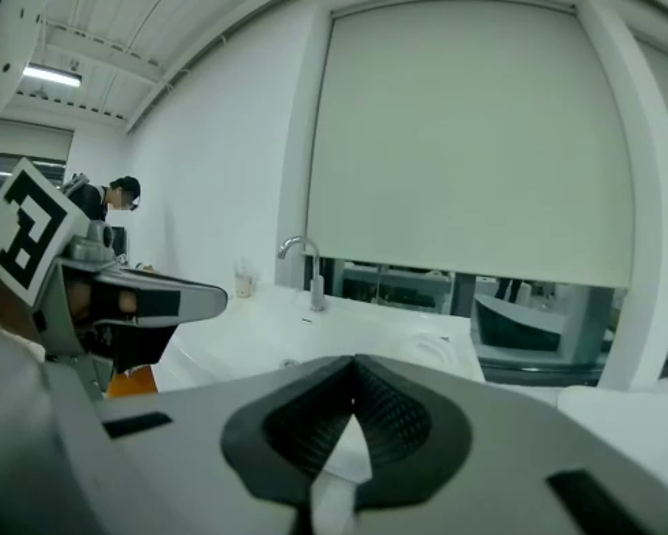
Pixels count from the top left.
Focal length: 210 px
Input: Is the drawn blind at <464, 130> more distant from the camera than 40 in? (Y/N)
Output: N.
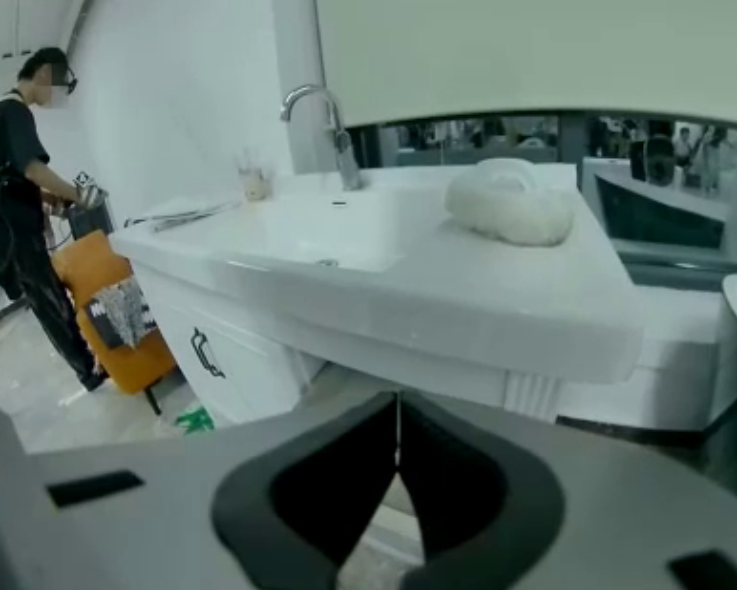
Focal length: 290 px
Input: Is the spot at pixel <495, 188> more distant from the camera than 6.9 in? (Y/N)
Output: Y.
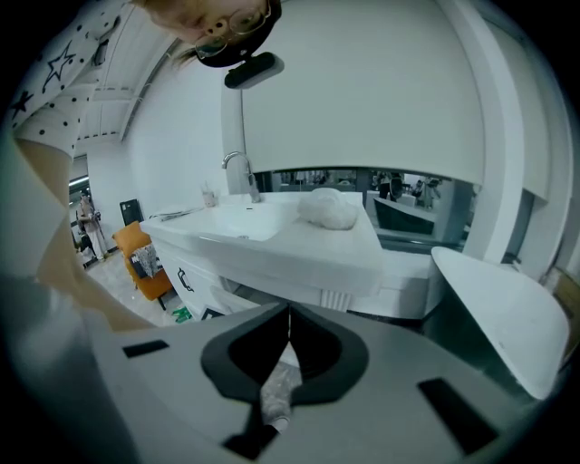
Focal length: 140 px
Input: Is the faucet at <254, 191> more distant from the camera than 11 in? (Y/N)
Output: Y.
